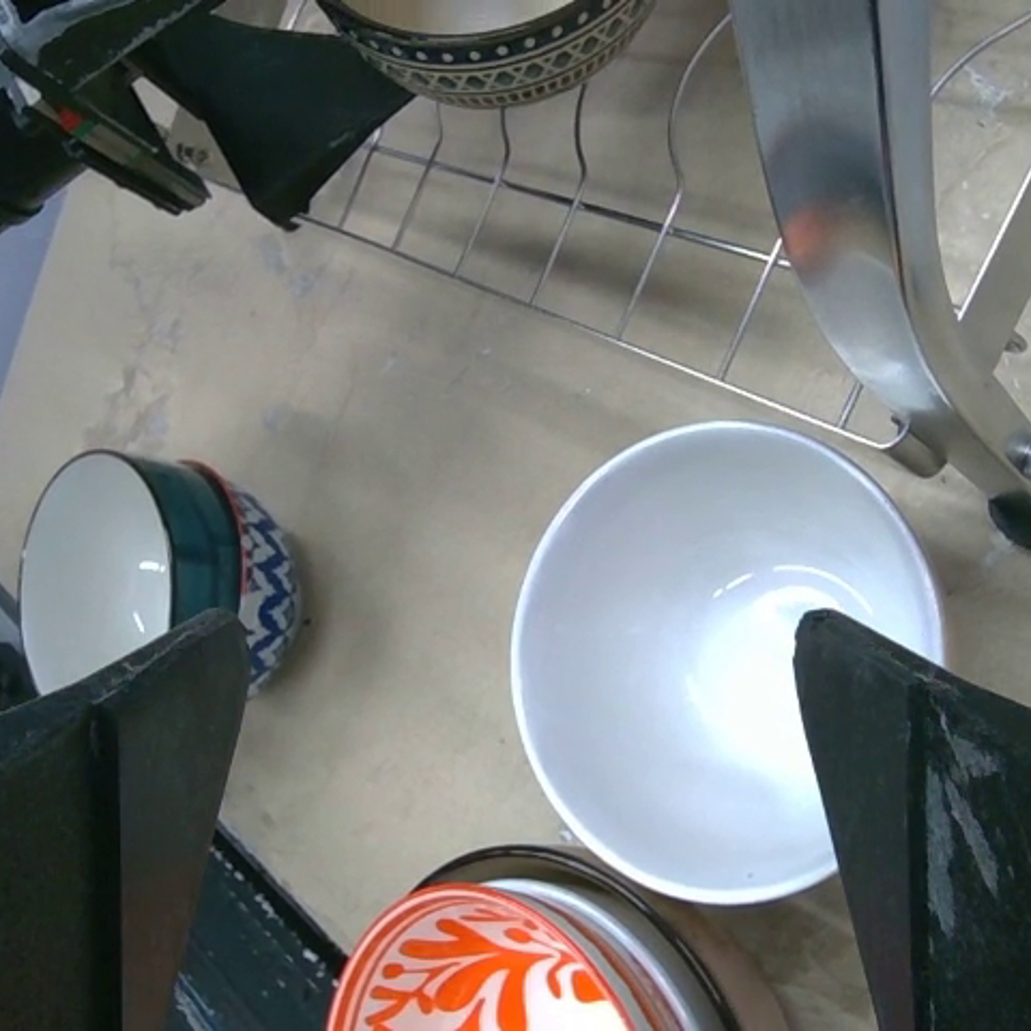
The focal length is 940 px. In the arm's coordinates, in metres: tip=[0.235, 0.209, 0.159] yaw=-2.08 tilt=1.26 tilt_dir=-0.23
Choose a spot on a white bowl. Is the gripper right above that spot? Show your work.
White bowl: at (731, 531)
Spot straight below the gripper: (867, 690)
Error right in the picture ≈ -0.023 m
Error up in the picture ≈ 0.043 m
Picture right, in the arm's axes = (cos(yaw), sin(yaw)) = (cos(-2.08), sin(-2.08)) = (-0.487, -0.873)
Picture up, in the arm's axes = (-sin(yaw), cos(yaw)) = (0.873, -0.487)
Move = error right × picture right + error up × picture up = -0.023 × (-0.487, -0.873) + 0.043 × (0.873, -0.487) = (0.049, -0.001) m
Goal = tip + move = (0.235, 0.209) + (0.049, -0.001) = (0.284, 0.208) m
Distance to move = √(0.049² + (-0.001)²) = 0.049 m
Lined up (within 0.02 m)? 0.049 ≥ 0.02, so no
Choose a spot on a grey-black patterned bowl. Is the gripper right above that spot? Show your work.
Grey-black patterned bowl: at (484, 52)
Spot straight below the gripper: (867, 690)
Error right in the picture ≈ -0.045 m
Error up in the picture ≈ 0.161 m
Picture right, in the arm's axes = (cos(yaw), sin(yaw)) = (cos(-2.08), sin(-2.08)) = (-0.487, -0.873)
Picture up, in the arm's axes = (-sin(yaw), cos(yaw)) = (0.873, -0.487)
Move = error right × picture right + error up × picture up = -0.045 × (-0.487, -0.873) + 0.161 × (0.873, -0.487) = (0.162, -0.039) m
Goal = tip + move = (0.235, 0.209) + (0.162, -0.039) = (0.397, 0.170) m
Distance to move = √(0.162² + (-0.039)²) = 0.167 m
Lined up (within 0.02 m)? 0.167 ≥ 0.02, so no
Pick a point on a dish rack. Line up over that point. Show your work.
Dish rack: at (465, 194)
Spot straight below the gripper: (867, 690)
Error right in the picture ≈ -0.149 m
Error up in the picture ≈ 0.216 m
Picture right, in the arm's axes = (cos(yaw), sin(yaw)) = (cos(-2.08), sin(-2.08)) = (-0.487, -0.873)
Picture up, in the arm's axes = (-sin(yaw), cos(yaw)) = (0.873, -0.487)
Move = error right × picture right + error up × picture up = -0.149 × (-0.487, -0.873) + 0.216 × (0.873, -0.487) = (0.261, 0.025) m
Goal = tip + move = (0.235, 0.209) + (0.261, 0.025) = (0.496, 0.234) m
Distance to move = √(0.261² + 0.025²) = 0.262 m
Lined up before the move (within 0.02 m)? 0.262 ≥ 0.02, so no
